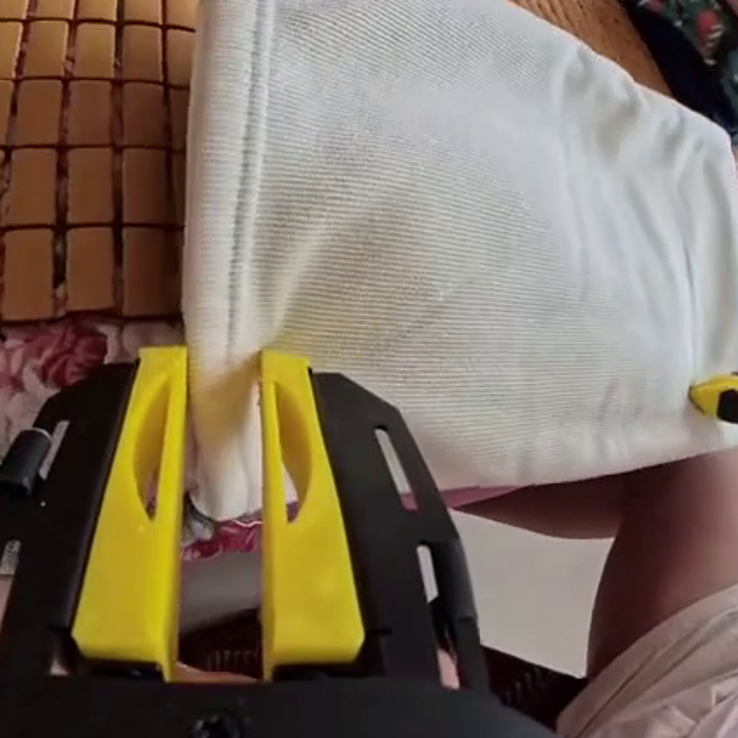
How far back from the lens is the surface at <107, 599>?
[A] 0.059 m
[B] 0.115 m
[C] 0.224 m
A
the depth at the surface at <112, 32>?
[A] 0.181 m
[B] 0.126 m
A
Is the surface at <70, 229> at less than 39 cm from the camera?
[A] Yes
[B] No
A
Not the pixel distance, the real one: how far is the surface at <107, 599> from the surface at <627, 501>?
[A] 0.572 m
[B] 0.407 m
A
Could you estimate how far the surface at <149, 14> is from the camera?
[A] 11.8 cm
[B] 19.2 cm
B
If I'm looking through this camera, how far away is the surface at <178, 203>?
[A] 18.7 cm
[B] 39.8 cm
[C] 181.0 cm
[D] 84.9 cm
A
